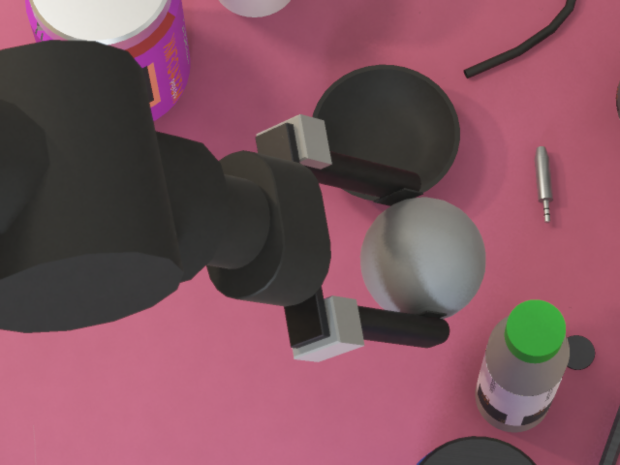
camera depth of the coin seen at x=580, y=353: 1085mm
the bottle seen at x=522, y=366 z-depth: 975mm
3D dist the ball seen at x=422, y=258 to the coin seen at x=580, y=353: 156mm
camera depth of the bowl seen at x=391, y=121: 1135mm
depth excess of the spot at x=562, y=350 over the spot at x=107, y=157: 209mm
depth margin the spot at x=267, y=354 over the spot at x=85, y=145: 318mm
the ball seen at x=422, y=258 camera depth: 976mm
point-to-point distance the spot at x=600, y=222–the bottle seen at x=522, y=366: 170mm
